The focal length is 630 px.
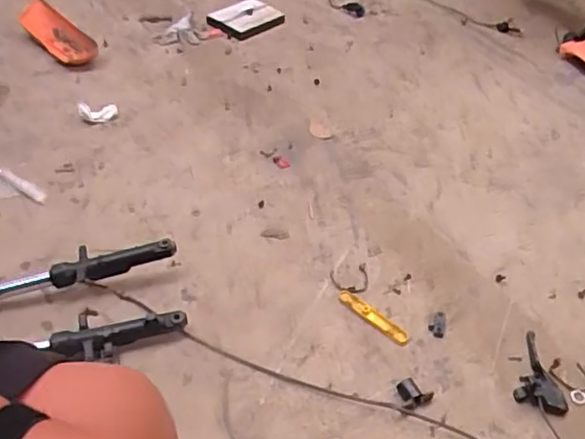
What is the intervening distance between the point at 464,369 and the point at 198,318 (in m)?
0.472

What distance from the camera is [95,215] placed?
4.236ft

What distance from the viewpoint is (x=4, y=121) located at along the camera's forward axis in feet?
5.020

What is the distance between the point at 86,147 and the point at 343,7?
2.962 ft

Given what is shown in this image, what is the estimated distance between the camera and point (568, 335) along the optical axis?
43.89 inches

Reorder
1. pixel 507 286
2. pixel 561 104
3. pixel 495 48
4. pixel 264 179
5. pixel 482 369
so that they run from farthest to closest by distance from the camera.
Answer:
pixel 495 48
pixel 561 104
pixel 264 179
pixel 507 286
pixel 482 369

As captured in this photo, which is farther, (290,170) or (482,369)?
(290,170)

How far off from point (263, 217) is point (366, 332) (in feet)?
1.098

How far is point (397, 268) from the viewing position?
122.6cm

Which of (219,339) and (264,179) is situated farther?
(264,179)

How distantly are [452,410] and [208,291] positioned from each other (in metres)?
0.472

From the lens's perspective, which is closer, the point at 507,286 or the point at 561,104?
the point at 507,286

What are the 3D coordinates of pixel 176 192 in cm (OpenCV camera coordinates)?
(-24.6, -5.8, 134.3)

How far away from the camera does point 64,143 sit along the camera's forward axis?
4.717 ft

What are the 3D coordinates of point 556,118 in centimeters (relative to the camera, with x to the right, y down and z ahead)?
(68.8, -26.3, 161.8)

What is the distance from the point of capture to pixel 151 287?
3.795 feet

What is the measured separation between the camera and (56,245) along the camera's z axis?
1.230 meters

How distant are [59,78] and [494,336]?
1162 mm

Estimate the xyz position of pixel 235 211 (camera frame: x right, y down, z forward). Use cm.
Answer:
(-11.7, -1.6, 129.8)

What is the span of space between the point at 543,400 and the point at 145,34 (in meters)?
1.330

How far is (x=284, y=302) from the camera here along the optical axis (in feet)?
3.808

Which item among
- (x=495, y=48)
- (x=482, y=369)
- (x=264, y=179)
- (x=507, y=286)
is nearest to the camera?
(x=482, y=369)

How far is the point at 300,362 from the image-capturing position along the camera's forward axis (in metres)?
1.061
